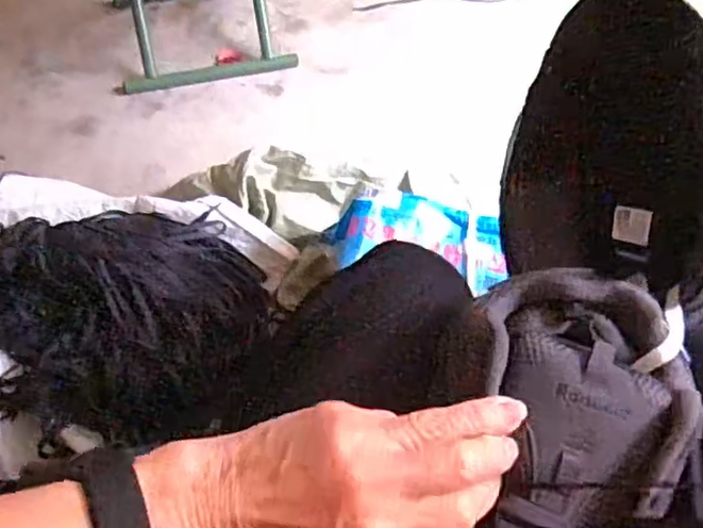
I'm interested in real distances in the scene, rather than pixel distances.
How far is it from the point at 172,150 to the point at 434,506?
912mm

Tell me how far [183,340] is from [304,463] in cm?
52.5

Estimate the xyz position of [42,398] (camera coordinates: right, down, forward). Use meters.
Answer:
(-0.363, 0.157, 0.789)

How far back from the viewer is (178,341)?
0.793 metres

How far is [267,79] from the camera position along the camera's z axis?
3.884ft

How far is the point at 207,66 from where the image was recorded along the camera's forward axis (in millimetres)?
1183

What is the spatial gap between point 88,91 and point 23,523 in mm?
980

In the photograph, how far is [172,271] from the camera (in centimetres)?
82.4

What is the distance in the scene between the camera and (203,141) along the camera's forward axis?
43.94 inches

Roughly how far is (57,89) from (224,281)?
53.1 centimetres

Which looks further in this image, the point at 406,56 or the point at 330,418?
the point at 406,56

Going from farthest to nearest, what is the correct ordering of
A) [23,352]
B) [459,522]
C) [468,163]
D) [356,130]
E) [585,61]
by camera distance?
[356,130] > [468,163] > [23,352] > [585,61] > [459,522]

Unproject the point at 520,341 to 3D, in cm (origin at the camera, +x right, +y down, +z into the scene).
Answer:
(9.0, 4.0, 36.9)

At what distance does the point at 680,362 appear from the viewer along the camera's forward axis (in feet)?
1.291

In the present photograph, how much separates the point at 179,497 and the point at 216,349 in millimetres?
514

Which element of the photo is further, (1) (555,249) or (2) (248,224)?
(2) (248,224)

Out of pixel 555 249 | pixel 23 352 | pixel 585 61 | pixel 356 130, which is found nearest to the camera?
pixel 585 61

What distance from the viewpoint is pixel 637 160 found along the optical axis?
50.5 centimetres

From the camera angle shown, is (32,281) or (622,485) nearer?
(622,485)

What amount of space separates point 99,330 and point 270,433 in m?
0.525

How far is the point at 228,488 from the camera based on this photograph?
307mm

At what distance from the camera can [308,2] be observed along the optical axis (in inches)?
51.20

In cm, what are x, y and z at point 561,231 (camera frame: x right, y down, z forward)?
(16.6, -2.7, 54.6)
